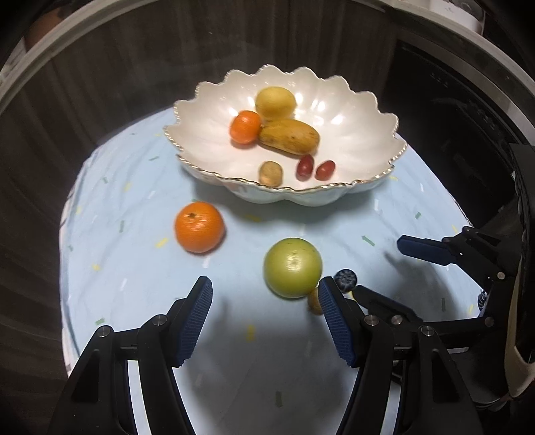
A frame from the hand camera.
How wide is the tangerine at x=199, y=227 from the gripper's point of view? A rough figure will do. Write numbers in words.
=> Five centimetres.
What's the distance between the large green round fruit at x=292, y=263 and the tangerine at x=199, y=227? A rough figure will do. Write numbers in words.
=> Eight centimetres.
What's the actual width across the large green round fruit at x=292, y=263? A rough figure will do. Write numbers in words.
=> Four centimetres.
